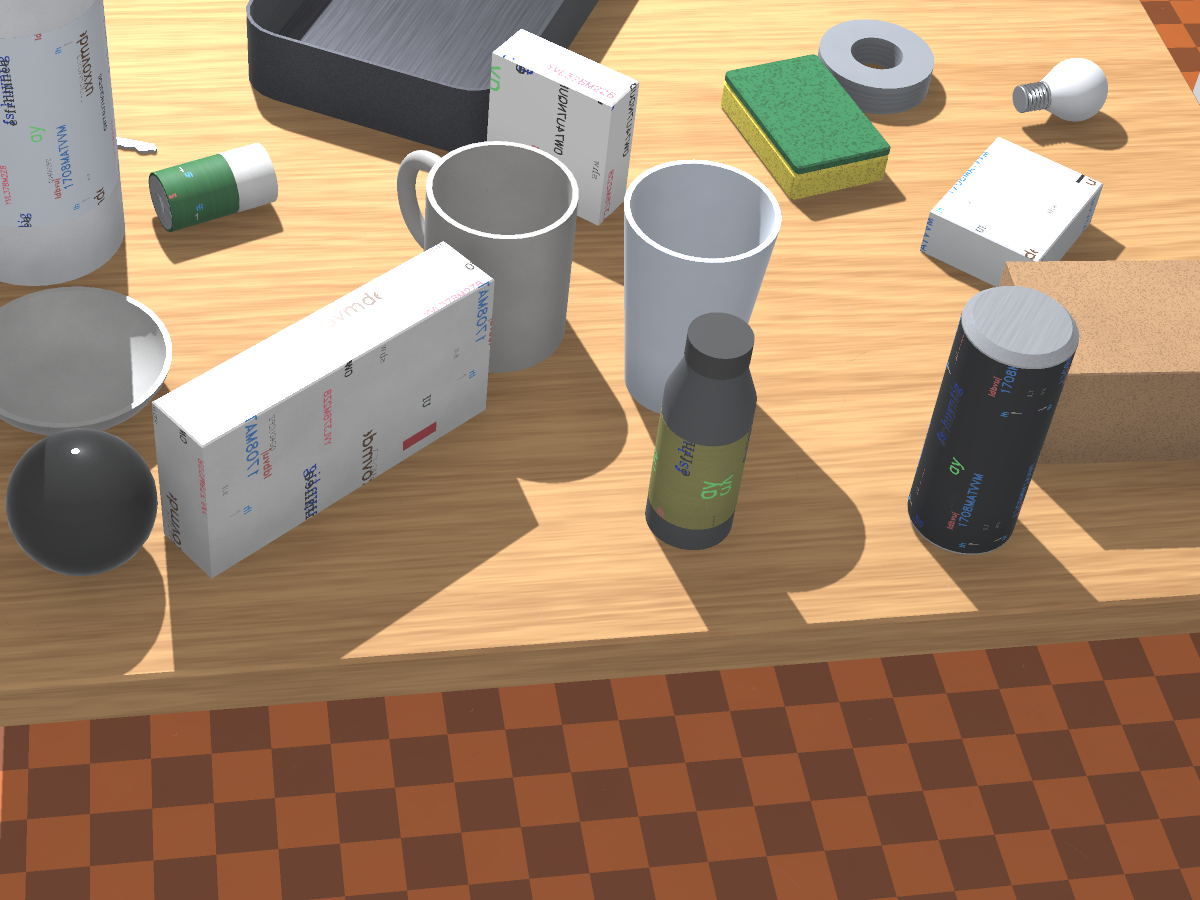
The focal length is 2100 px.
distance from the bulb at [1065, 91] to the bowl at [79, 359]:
59.3 cm.
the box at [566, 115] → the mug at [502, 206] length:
7.1 cm.
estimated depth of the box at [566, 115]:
112.5 cm.
